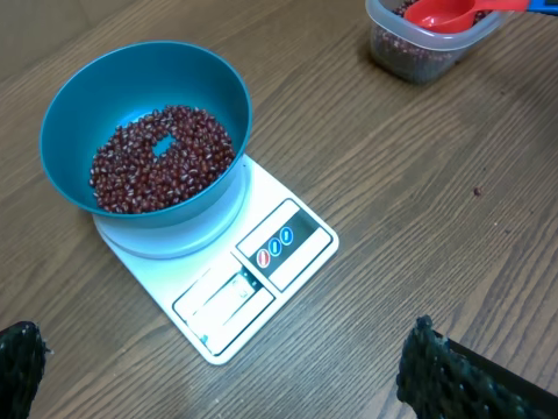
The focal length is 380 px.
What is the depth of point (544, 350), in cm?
29.0
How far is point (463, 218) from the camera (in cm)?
34.2
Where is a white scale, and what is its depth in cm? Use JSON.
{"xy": [255, 274], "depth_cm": 31.8}
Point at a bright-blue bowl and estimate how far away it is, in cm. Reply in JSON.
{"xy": [76, 128], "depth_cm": 32.9}
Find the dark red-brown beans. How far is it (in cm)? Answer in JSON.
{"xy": [164, 157], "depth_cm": 34.3}
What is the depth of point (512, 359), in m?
0.289
